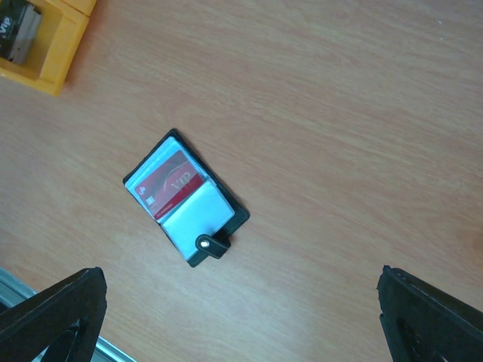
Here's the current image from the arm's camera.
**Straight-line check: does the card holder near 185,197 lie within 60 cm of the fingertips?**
Yes.

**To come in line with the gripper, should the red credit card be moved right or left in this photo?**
Right.

